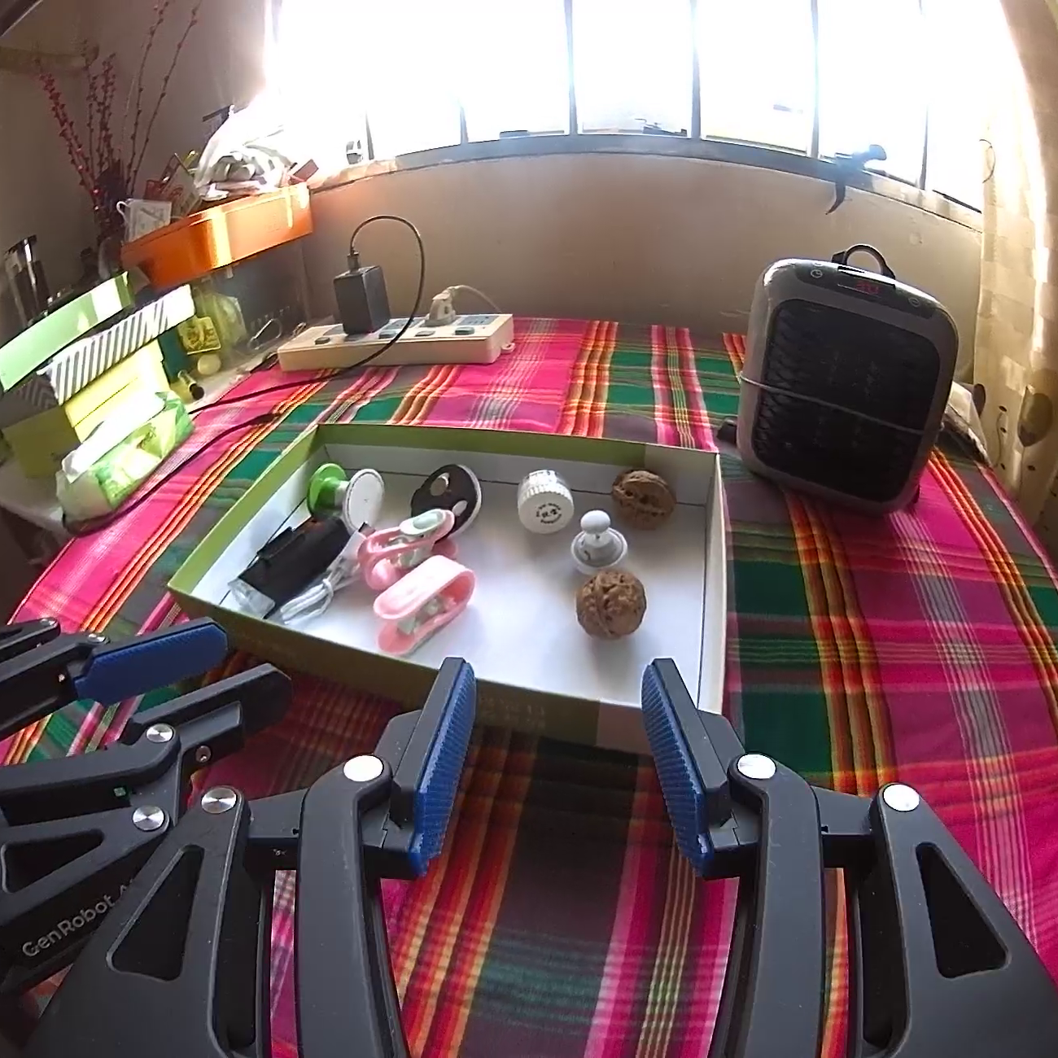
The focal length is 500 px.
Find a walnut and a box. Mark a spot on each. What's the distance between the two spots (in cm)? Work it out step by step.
Walnut: at (609, 601), depth ≈ 18.9 cm
Box: at (532, 640), depth ≈ 20.4 cm
Gap in the image plane ≈ 3.5 cm
Depth gap = 20.4 - 18.9 = 1.5 cm
Straight-line distance = √(gap in the image plane² + depth gap²) = √(3.5² + 1.5²) = 3.8 cm
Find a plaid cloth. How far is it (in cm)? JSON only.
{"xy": [921, 648], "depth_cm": 18.5}
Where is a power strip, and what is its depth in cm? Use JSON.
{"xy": [474, 339], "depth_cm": 41.3}
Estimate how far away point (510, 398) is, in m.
0.369
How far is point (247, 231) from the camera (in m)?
0.418
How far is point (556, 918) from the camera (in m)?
0.124
